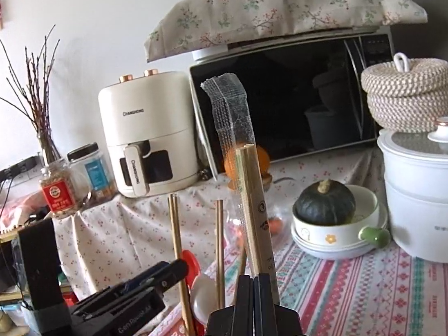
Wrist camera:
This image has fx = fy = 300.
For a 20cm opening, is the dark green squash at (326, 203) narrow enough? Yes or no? yes
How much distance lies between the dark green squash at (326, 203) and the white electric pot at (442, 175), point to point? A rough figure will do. approximately 20cm
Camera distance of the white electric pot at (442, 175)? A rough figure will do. approximately 34cm
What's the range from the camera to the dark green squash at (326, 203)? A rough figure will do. approximately 49cm
